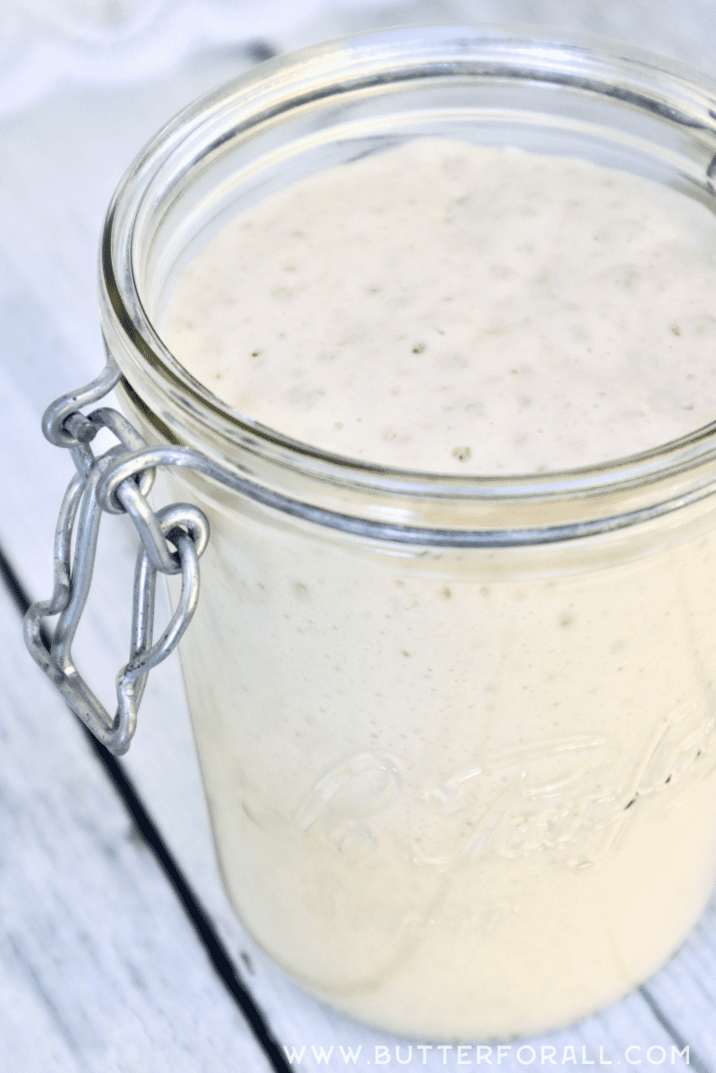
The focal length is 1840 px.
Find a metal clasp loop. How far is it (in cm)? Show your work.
Position in the image: (154, 557)
Endpoints: (112, 750), (115, 364)
Span in the image = sqrt((115 - 112)^2 + (750 - 364)^2) = 386 px
Physical span ≈ 6.0 cm
Distance from the camera = focal length * physical span / span in the image = 1840 * 6.0 / 386 = 28.6 cm
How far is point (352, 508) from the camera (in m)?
0.27
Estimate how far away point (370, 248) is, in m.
0.32
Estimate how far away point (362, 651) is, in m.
0.29
